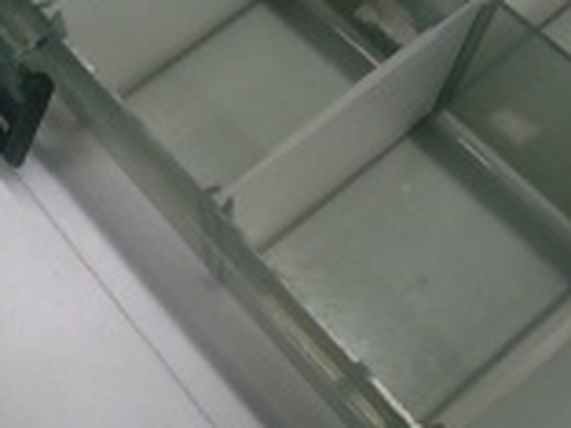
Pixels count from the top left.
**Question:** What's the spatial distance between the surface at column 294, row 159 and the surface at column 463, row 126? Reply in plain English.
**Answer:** Between the surface at column 294, row 159 and the surface at column 463, row 126, the distance is 5.7 cm.

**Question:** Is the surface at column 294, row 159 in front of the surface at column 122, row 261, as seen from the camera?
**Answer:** yes

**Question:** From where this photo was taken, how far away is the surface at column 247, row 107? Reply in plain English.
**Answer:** In this image, the depth of the surface at column 247, row 107 is roughly 18.1 cm.

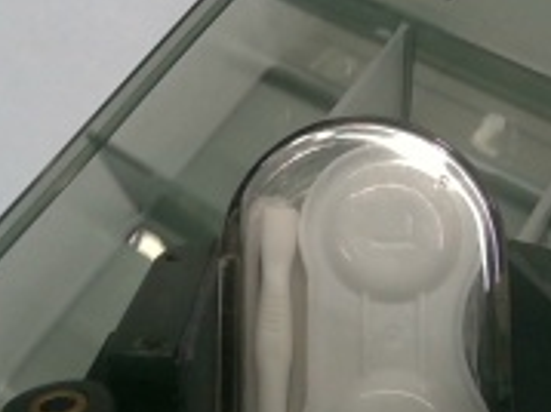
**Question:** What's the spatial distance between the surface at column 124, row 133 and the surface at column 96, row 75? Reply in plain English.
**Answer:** Between the surface at column 124, row 133 and the surface at column 96, row 75, the distance is 5.8 cm.

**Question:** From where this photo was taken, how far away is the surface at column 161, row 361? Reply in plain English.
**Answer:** In this image, the depth of the surface at column 161, row 361 is roughly 6.8 cm.

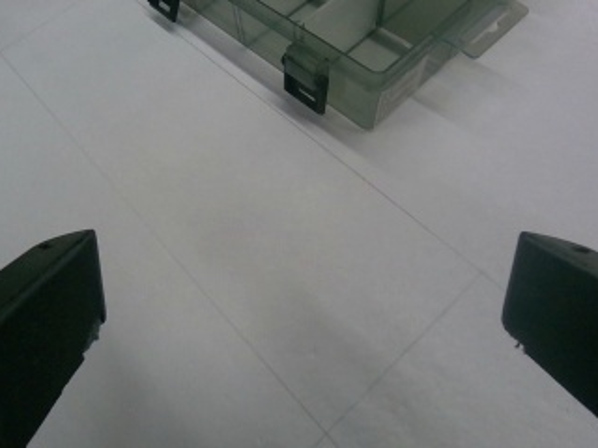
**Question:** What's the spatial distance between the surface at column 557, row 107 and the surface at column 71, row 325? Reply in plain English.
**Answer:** Between the surface at column 557, row 107 and the surface at column 71, row 325, the distance is 23.7 cm.

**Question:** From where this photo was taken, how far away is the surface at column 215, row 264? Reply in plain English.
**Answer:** In this image, the depth of the surface at column 215, row 264 is roughly 18.5 cm.

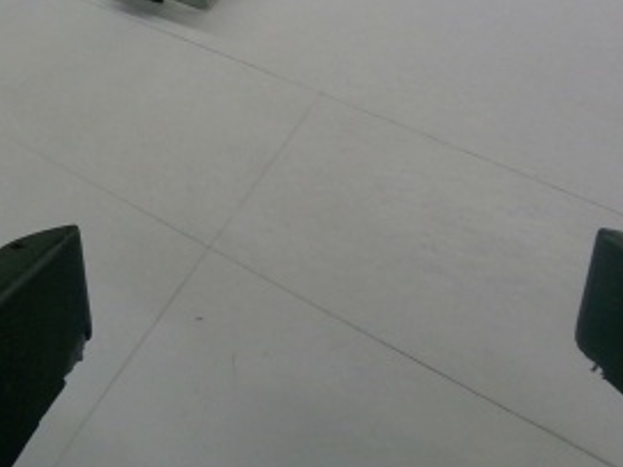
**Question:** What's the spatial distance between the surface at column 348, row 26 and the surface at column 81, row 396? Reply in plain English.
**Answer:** Between the surface at column 348, row 26 and the surface at column 81, row 396, the distance is 21.1 cm.

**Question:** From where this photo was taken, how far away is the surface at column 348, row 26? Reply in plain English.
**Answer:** In this image, the depth of the surface at column 348, row 26 is roughly 25.8 cm.

